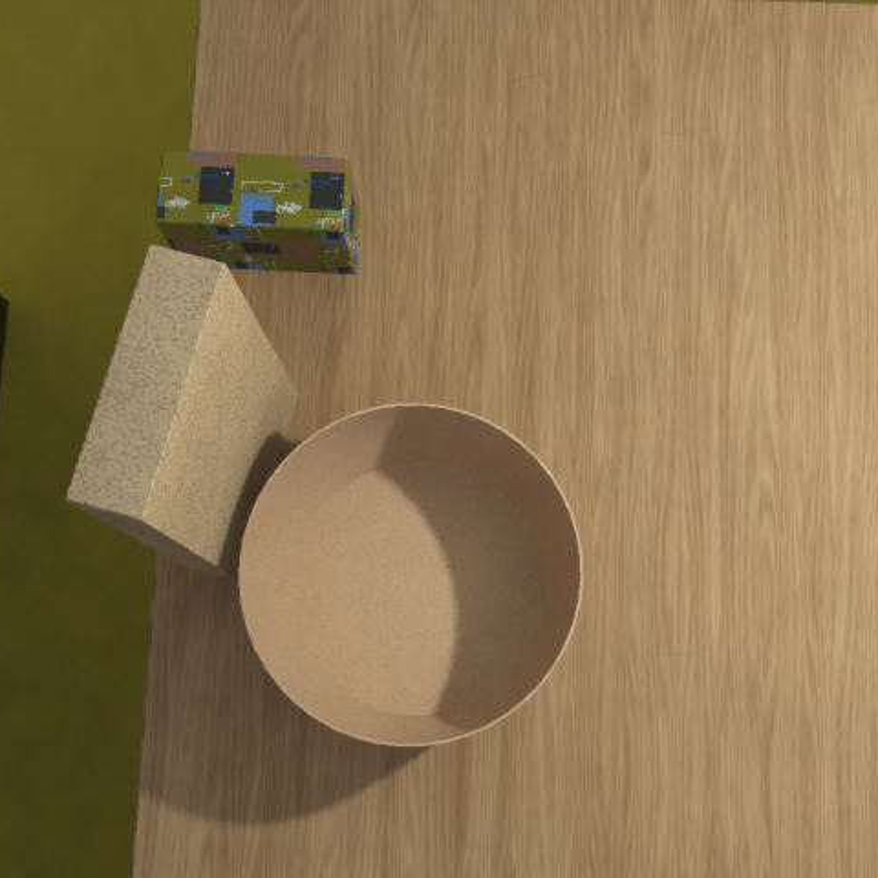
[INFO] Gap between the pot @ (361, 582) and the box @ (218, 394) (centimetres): 1.1
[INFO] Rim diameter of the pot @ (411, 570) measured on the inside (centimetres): 17.1
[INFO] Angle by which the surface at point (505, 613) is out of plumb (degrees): 90
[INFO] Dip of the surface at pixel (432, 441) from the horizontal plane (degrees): 75
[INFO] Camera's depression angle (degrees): 78
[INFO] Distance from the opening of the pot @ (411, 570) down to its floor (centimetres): 8.0
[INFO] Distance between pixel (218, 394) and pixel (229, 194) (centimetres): 17.3
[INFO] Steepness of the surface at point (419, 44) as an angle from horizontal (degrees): 0
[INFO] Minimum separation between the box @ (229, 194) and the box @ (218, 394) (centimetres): 6.7
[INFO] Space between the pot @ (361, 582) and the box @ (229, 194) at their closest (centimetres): 10.2
